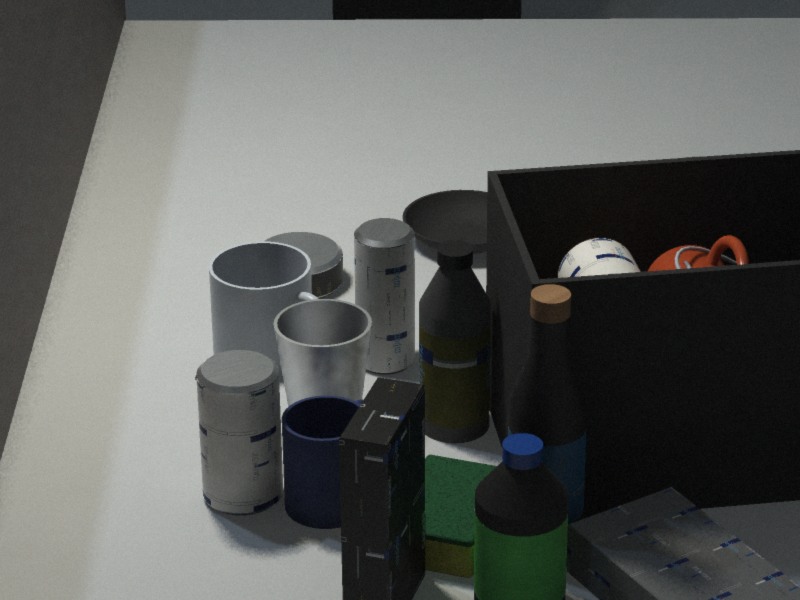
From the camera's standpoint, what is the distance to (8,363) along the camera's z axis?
2.077 m

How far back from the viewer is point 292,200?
8.082 feet

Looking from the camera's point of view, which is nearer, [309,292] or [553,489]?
[553,489]

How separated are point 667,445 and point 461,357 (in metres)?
0.195

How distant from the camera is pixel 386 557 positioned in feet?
5.824

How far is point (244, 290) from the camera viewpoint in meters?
2.114

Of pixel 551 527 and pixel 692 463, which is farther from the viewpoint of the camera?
pixel 692 463

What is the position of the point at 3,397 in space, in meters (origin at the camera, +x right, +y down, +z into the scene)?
(-0.337, 0.083, 2.052)

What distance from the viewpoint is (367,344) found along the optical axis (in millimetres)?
2030

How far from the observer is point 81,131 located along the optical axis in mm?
2522

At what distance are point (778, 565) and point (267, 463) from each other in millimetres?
414

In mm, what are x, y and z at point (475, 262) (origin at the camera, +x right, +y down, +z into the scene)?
(73, -36, 2343)

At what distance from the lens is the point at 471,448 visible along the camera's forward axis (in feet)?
6.721

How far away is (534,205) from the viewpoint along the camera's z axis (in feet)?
6.660

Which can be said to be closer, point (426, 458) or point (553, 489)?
point (553, 489)

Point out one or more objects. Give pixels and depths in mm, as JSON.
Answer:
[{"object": "mug", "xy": [314, 458], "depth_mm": 1913}, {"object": "can", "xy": [240, 432], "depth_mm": 1919}]

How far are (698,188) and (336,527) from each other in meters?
0.423

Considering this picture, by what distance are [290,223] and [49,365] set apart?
34.6 cm
